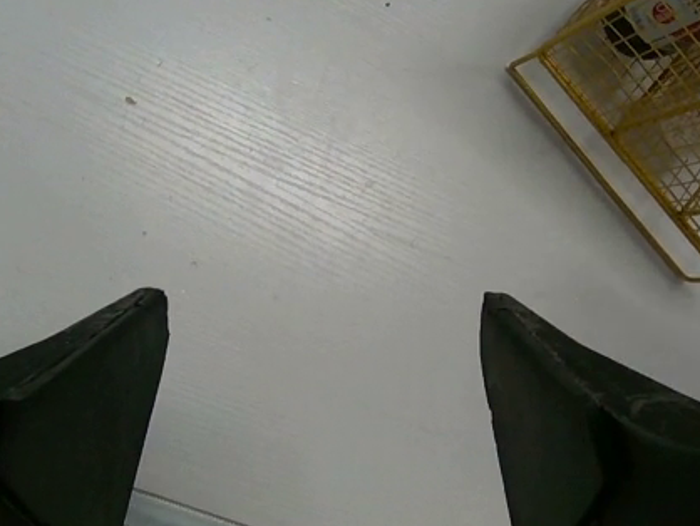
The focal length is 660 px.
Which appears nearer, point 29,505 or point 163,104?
point 29,505

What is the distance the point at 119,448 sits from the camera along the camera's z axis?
0.402ft

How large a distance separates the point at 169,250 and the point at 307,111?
12.3 centimetres

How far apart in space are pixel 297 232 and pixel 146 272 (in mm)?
95

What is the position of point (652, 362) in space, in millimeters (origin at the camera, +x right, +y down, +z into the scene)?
(225, 74, 493)

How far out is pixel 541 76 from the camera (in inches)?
18.34

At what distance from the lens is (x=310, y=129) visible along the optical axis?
16.55 inches

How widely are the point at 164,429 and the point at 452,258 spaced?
214 millimetres

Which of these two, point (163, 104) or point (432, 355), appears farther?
point (432, 355)

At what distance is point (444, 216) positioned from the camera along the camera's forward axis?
1.465 ft

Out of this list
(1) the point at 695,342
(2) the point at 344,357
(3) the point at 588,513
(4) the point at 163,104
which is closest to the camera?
(3) the point at 588,513

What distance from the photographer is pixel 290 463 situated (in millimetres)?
415

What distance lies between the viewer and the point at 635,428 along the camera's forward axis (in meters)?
0.073

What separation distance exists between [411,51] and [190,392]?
0.265m

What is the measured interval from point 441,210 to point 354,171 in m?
0.066

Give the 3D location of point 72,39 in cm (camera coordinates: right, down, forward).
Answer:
(-16.4, -13.2, 37.9)

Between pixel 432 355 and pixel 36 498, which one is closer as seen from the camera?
pixel 36 498

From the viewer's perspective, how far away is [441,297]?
17.54 inches

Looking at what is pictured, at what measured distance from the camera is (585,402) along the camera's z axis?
0.276 feet

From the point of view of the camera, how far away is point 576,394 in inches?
3.44

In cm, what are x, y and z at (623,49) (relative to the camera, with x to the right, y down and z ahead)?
(18.6, -14.5, 44.0)

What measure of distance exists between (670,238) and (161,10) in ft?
1.306

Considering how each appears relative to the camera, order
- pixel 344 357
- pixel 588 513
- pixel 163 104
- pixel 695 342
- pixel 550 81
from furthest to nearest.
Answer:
pixel 695 342, pixel 550 81, pixel 344 357, pixel 163 104, pixel 588 513
